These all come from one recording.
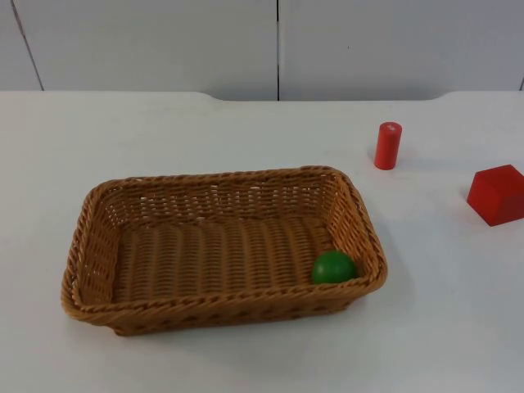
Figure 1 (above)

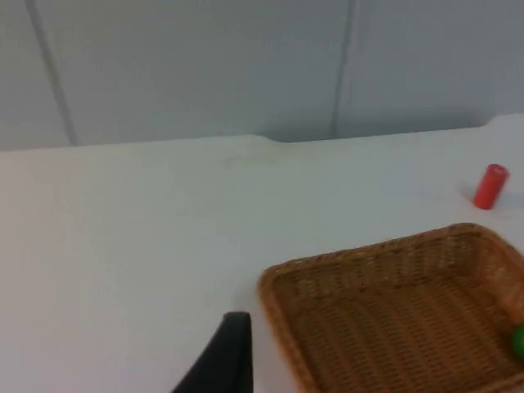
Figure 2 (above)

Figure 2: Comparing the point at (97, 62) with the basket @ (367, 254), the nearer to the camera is the basket @ (367, 254).
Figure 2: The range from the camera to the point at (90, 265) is 0.591 m.
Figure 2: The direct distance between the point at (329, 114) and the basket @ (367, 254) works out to 0.345 m.
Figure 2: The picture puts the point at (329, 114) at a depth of 0.829 m.
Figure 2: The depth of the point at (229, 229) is 0.648 m.
